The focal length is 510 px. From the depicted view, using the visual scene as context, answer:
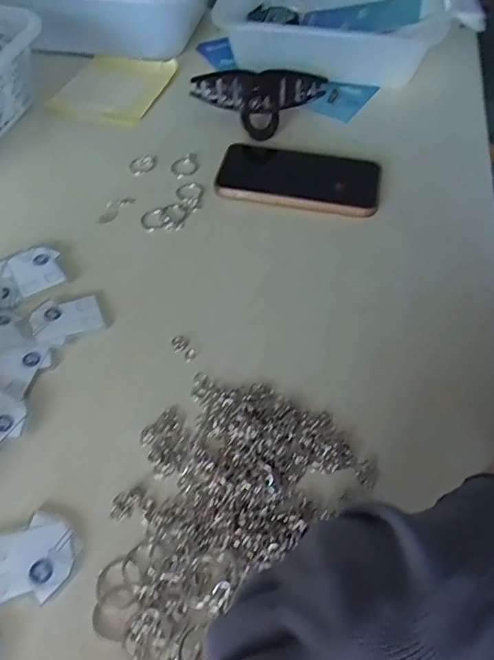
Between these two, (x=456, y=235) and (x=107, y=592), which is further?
(x=456, y=235)

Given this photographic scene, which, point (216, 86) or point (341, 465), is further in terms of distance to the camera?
point (216, 86)

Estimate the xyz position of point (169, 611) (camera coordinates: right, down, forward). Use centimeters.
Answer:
(-3.9, 14.2, 25.6)

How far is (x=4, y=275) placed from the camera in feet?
1.31

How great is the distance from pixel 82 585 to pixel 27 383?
0.14 meters

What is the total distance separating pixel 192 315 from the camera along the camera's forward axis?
18.60 inches

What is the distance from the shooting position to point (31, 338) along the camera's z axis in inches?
14.19

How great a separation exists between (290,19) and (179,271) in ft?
1.18

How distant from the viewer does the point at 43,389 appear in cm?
33.9

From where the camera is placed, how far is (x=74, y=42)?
24.43 inches

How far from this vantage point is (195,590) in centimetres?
26.3

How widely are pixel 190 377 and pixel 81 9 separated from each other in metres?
0.49

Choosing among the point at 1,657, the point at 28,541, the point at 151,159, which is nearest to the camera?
the point at 1,657

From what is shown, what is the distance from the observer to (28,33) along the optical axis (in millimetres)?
518

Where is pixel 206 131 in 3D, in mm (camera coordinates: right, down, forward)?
(-43, -207, 530)

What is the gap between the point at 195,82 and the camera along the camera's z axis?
555 millimetres

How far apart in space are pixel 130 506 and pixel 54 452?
0.06 metres

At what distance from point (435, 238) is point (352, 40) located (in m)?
0.24

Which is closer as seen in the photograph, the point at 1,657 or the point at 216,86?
the point at 1,657

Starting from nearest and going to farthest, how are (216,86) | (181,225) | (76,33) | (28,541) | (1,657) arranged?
1. (1,657)
2. (28,541)
3. (181,225)
4. (216,86)
5. (76,33)

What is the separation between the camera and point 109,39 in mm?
617

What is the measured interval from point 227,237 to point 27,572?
0.972 ft

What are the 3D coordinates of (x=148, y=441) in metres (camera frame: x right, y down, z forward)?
(-0.061, 0.070, 0.315)
